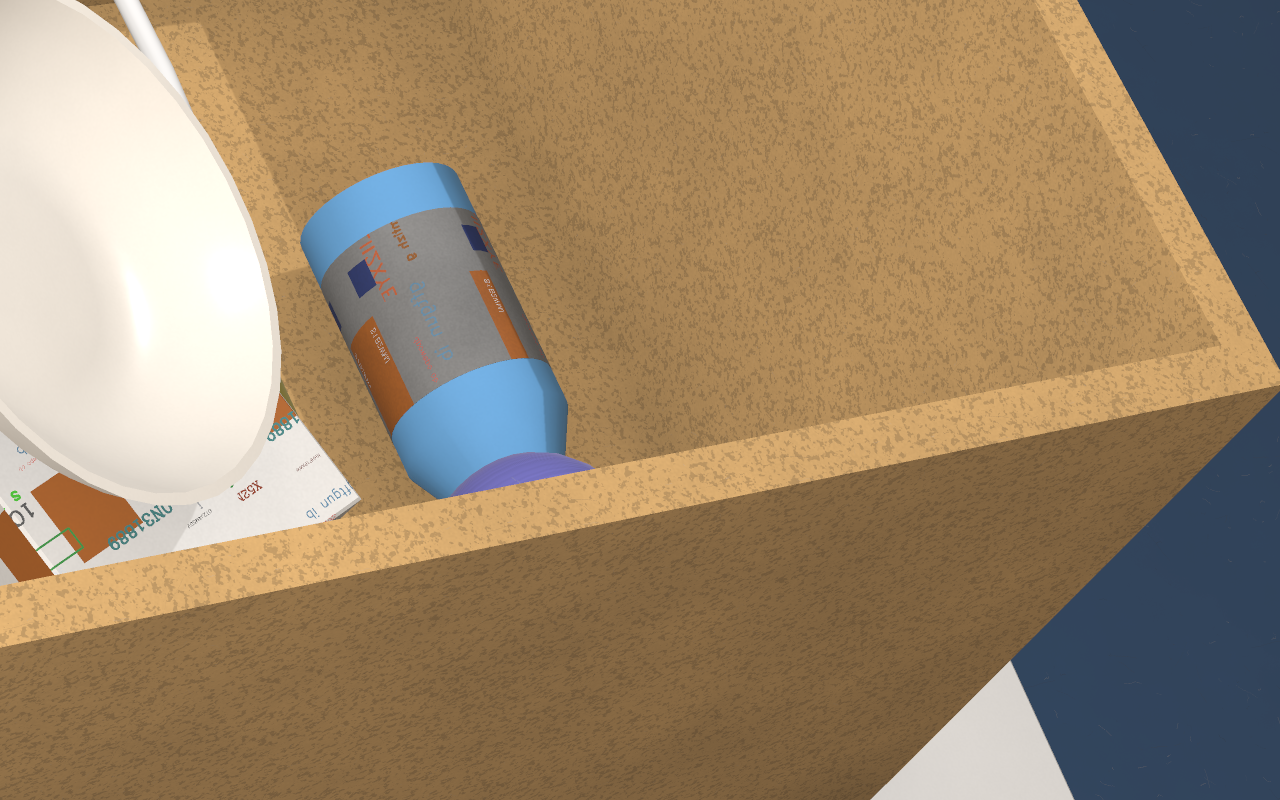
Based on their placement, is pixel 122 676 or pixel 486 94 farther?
pixel 486 94

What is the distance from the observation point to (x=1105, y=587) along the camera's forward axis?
2.681m

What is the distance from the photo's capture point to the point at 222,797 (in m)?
1.135

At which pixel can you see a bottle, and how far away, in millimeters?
[434,325], 1327 millimeters

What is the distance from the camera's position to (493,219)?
1416mm

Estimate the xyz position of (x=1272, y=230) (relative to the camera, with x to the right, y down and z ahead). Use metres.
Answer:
(0.372, -0.100, 2.893)

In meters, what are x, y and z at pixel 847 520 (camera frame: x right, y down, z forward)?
(0.049, 0.028, 1.153)

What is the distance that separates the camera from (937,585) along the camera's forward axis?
1.225m

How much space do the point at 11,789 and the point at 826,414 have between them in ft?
1.090

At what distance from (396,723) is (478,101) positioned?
1.109ft

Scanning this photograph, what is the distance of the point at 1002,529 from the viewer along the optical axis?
1209mm

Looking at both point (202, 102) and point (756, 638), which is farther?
point (202, 102)

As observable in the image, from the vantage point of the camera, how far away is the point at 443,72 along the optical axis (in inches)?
56.63

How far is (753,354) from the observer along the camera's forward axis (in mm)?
1356

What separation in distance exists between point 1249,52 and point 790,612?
1824 millimetres

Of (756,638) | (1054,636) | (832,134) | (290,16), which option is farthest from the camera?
(1054,636)

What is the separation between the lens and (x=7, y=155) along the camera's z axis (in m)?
1.145

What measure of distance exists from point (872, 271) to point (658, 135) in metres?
0.098
